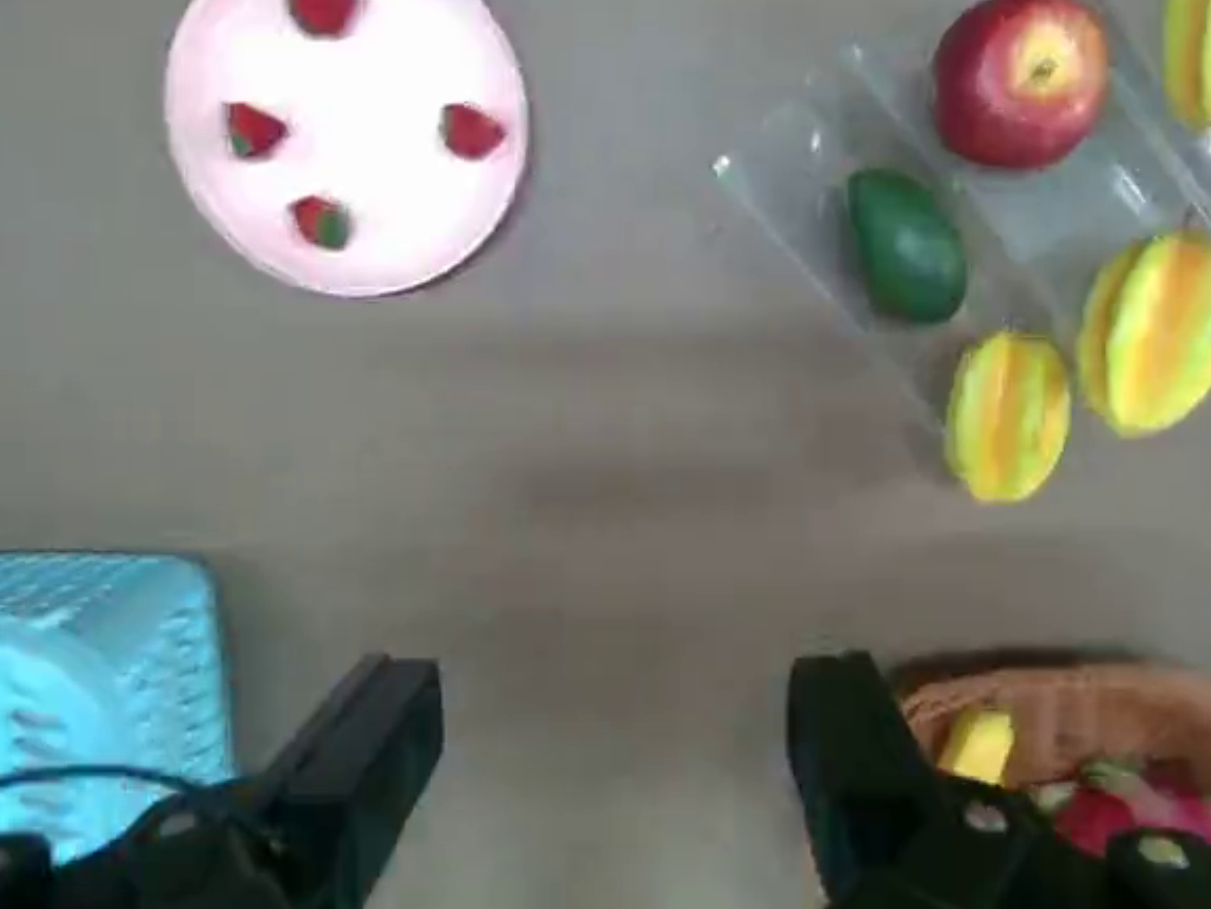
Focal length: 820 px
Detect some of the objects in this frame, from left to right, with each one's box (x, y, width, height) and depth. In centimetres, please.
1. strawberry: [224, 103, 63, 57]; 46.3 cm
2. strawberry: [289, 196, 63, 55]; 48.2 cm
3. strawberry: [441, 103, 65, 57]; 47.3 cm
4. green avocado: [846, 169, 120, 156]; 44.6 cm
5. yellow star fruit: [945, 331, 127, 171]; 47.0 cm

